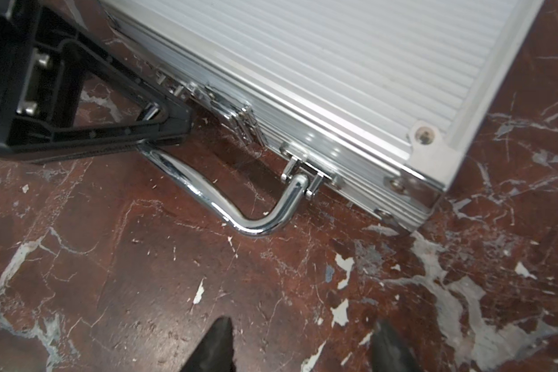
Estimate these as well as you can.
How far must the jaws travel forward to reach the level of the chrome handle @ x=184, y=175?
Roughly 0.076 meters.
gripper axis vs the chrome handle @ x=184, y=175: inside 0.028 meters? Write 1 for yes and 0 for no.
0
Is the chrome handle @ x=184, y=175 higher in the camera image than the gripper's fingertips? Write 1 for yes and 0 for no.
1.
